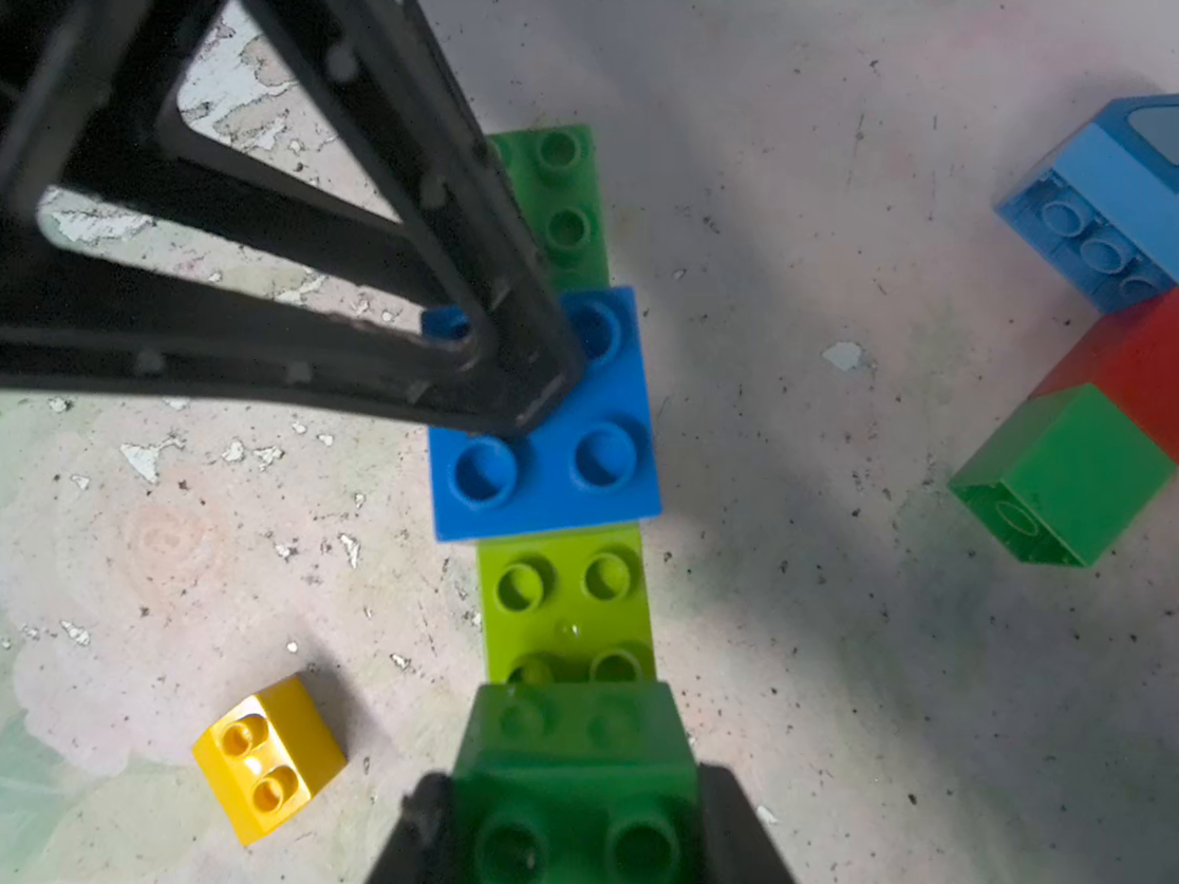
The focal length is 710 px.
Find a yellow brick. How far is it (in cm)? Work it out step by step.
Pixel: (265, 758)
Opposite edges: (238, 704), (299, 811)
Size in pixels = √((299 - 238)² + (811 - 704)²) = 123 px
Physical size ≈ 3.2 cm
Distance from the camera = focal length · physical size / size in pixels = 710 · 3.2 / 123 = 18.5 cm
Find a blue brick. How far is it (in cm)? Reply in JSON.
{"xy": [566, 468], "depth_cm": 9.9}
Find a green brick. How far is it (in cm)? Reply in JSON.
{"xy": [577, 753], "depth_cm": 9.1}
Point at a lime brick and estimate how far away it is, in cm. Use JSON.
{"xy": [566, 605], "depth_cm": 11.8}
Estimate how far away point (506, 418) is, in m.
0.096
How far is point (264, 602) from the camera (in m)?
0.232
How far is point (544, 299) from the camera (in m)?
0.087
